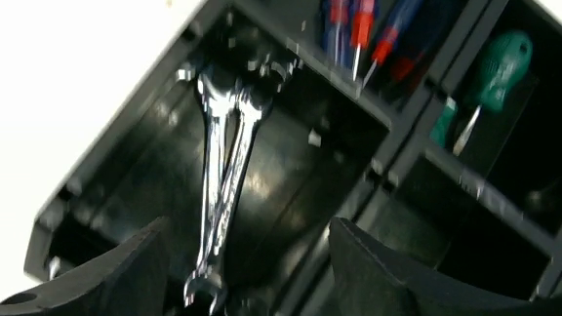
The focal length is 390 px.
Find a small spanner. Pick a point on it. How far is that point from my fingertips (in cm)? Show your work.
Where the fingertips would meet: at (249, 226), depth ~ 14.9 cm
Small spanner: at (253, 105), depth ~ 25.0 cm
Forward = object depth - fingertip depth = 25.0 - 14.9 = 10.1 cm
Right of the fingertips ~ 0.1 cm
Down from the fingertips ~ -6.3 cm
Distance = sqrt(forward**2 + right**2 + down**2) = sqrt(10.1**2 + 0.1**2 + (-6.3)**2) = 11.9 cm
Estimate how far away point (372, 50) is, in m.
0.270
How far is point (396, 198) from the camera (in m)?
0.273
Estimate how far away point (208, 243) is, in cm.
24.2
